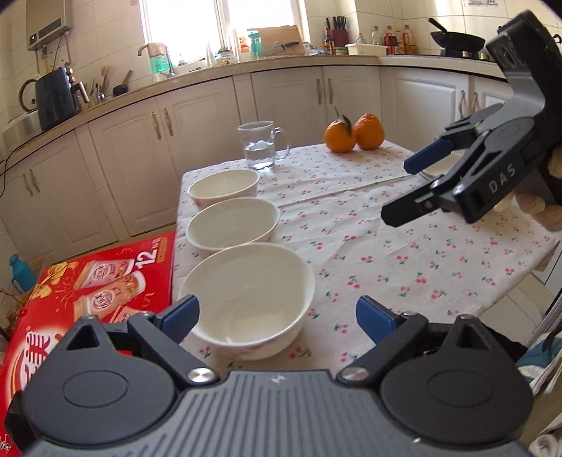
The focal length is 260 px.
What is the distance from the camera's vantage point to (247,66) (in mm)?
1015

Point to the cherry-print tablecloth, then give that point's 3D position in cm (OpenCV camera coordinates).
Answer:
(386, 253), at (12.7, 2.0, 28.9)

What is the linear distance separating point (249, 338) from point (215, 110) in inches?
45.87

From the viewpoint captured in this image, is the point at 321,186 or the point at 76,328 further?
the point at 321,186

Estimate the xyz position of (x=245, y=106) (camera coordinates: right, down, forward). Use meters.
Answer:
(-0.158, -0.630, 1.151)

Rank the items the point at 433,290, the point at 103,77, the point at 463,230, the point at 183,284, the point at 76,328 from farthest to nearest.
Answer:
the point at 103,77
the point at 463,230
the point at 433,290
the point at 183,284
the point at 76,328

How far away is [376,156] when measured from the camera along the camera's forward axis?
1.858 ft

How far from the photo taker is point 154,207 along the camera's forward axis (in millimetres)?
1268

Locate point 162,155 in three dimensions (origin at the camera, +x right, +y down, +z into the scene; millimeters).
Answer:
(-567, -394, 1150)

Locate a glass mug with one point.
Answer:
(261, 146)

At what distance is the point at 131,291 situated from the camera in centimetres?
32.4

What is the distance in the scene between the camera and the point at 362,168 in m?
0.510

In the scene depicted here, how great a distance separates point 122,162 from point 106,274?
3.202ft

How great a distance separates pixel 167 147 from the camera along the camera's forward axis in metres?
1.137

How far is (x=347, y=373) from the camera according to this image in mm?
59

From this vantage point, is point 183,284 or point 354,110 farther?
point 354,110

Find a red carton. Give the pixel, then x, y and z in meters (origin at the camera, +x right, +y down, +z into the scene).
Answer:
[91, 281], at (-0.310, 0.074, 0.349)

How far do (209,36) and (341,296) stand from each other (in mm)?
1812

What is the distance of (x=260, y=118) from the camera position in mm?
1209

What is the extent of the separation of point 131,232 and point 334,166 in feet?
3.966
